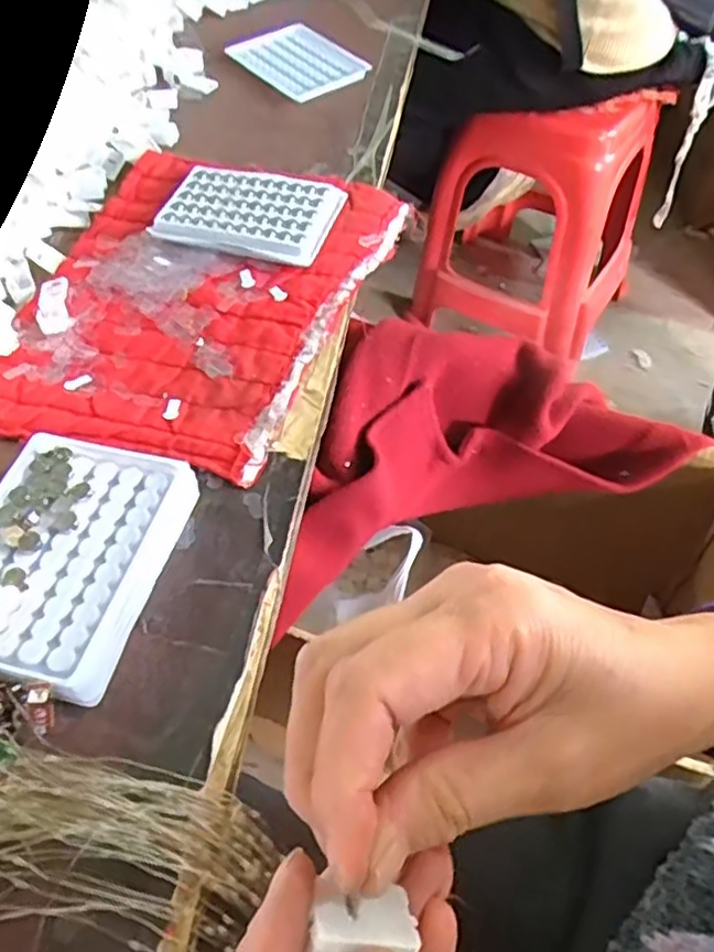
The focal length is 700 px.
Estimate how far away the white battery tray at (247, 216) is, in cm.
55.8
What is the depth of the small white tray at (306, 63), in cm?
72.5
